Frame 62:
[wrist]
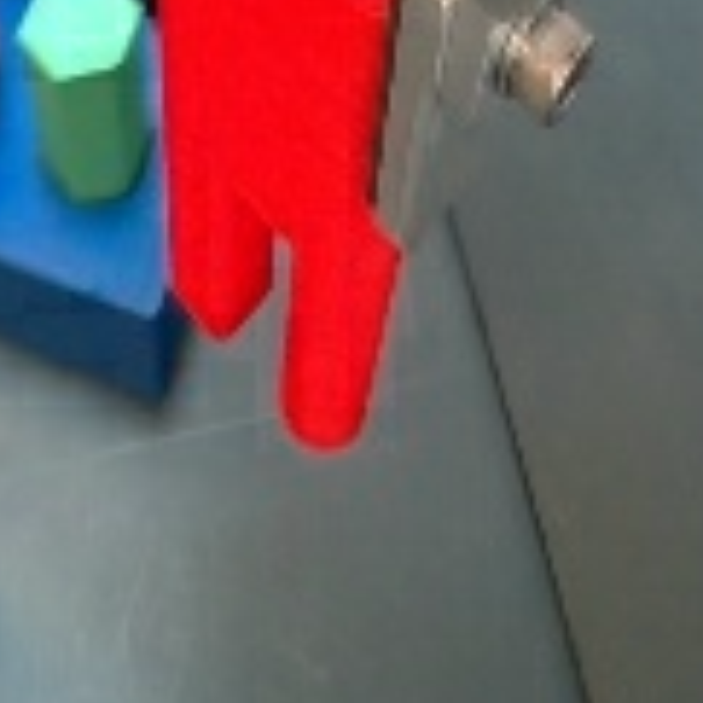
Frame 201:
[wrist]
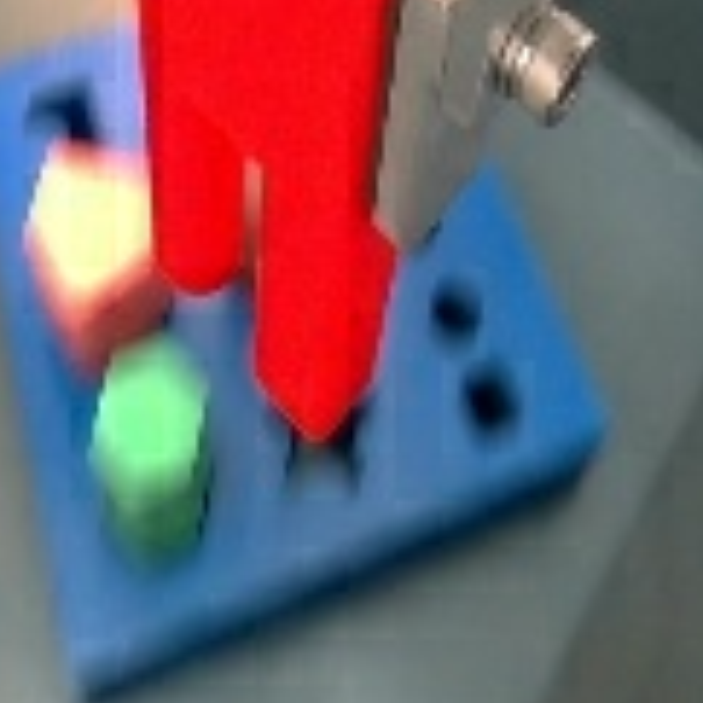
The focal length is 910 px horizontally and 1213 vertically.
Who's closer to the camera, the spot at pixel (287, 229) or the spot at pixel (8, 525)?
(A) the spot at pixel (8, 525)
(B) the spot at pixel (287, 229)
(B) the spot at pixel (287, 229)
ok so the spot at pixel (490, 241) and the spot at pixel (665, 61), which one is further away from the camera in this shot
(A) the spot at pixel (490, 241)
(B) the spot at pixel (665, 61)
(B) the spot at pixel (665, 61)
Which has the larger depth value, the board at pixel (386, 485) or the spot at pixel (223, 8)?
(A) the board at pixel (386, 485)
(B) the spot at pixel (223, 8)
(A) the board at pixel (386, 485)
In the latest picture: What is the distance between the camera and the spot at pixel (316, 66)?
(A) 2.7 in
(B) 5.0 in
(B) 5.0 in
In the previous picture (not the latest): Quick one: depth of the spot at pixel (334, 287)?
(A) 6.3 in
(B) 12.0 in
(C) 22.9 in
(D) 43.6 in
(A) 6.3 in
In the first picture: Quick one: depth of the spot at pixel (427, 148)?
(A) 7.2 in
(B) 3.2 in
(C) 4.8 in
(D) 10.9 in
(C) 4.8 in
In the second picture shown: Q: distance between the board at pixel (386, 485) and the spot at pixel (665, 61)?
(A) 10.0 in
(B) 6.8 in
(A) 10.0 in
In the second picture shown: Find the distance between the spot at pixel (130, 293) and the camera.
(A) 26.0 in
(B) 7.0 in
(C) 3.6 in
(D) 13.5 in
(D) 13.5 in
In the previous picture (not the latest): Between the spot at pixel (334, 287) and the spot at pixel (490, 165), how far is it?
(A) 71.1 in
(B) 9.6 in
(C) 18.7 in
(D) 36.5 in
(B) 9.6 in
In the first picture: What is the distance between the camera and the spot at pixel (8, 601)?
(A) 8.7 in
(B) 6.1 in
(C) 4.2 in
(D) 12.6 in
(D) 12.6 in
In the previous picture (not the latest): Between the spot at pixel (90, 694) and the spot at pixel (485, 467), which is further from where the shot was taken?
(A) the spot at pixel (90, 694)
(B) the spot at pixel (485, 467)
(B) the spot at pixel (485, 467)
